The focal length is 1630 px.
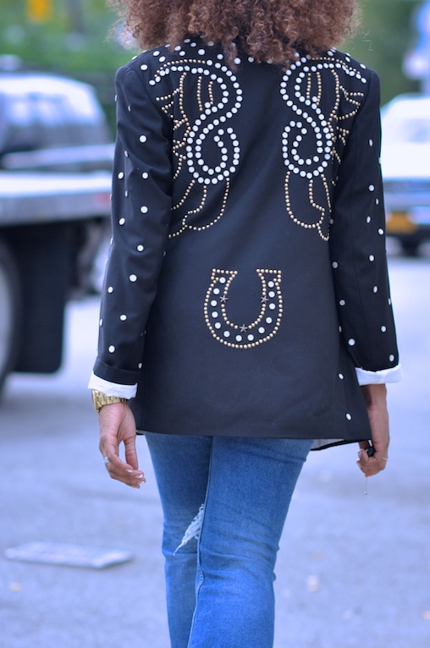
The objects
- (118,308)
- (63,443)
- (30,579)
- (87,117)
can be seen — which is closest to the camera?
(118,308)

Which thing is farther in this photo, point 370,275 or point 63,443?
point 63,443

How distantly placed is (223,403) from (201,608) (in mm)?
403

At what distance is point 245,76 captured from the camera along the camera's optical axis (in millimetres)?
3073

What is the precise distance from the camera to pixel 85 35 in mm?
44749

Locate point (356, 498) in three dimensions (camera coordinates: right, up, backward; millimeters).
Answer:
(639, -788, -7344)

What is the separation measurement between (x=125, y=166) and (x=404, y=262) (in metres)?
17.7

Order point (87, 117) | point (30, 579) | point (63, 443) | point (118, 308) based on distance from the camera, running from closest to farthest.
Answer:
1. point (118, 308)
2. point (30, 579)
3. point (63, 443)
4. point (87, 117)

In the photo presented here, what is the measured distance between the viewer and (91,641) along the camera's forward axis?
5061mm

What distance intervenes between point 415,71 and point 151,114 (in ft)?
95.6

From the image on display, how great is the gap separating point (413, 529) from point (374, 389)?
11.8ft

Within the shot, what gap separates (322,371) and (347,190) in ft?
1.18

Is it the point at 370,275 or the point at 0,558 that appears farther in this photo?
the point at 0,558

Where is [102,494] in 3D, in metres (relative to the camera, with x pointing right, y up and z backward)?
(-0.49, -0.75, -7.19)

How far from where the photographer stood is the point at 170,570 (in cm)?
324

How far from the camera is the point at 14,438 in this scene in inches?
333

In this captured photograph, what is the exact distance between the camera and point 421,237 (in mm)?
20527

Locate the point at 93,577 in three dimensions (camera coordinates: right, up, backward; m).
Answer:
(-0.43, -0.90, -5.79)

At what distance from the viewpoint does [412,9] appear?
52025mm

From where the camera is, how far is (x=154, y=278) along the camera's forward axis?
3003mm

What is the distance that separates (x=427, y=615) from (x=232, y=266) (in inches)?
110

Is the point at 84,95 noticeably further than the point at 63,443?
Yes

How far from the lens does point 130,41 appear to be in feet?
10.8
